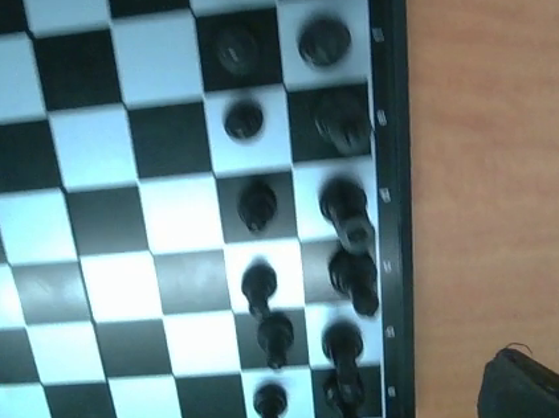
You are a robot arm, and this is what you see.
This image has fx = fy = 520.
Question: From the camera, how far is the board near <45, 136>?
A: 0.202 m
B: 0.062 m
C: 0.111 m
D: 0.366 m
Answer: A

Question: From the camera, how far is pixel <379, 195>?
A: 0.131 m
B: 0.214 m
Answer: B

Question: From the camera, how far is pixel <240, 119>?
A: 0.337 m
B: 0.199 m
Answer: B

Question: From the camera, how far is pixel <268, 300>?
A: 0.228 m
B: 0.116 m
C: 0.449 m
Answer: A

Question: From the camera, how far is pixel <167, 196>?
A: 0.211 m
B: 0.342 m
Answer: A

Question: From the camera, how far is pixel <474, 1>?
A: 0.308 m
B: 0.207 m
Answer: B

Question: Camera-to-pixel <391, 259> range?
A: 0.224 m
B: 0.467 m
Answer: A

